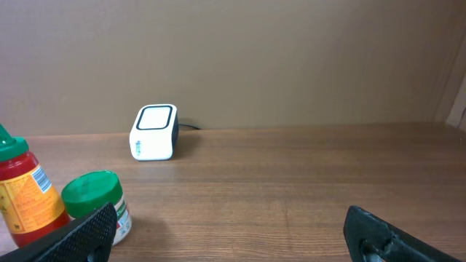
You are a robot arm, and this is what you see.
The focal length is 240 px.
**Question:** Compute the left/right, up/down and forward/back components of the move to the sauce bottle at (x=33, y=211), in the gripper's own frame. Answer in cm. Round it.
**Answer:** left: 23 cm, down: 13 cm, forward: 14 cm

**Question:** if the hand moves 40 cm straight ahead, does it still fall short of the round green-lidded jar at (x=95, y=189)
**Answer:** no

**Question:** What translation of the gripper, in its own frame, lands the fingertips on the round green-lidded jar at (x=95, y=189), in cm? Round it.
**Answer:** left: 17 cm, down: 12 cm, forward: 16 cm

